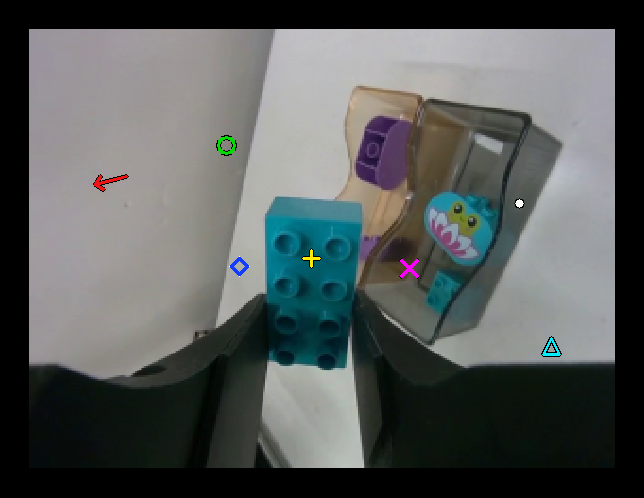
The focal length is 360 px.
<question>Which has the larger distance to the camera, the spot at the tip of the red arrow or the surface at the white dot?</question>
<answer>The spot at the tip of the red arrow</answer>
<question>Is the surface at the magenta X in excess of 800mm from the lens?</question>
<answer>No</answer>
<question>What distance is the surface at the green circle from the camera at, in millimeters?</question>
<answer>674mm</answer>
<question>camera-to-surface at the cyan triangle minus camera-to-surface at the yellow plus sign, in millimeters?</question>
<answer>125mm</answer>
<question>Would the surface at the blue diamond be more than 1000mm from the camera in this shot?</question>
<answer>No</answer>
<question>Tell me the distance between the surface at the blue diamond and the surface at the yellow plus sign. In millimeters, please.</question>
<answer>533mm</answer>
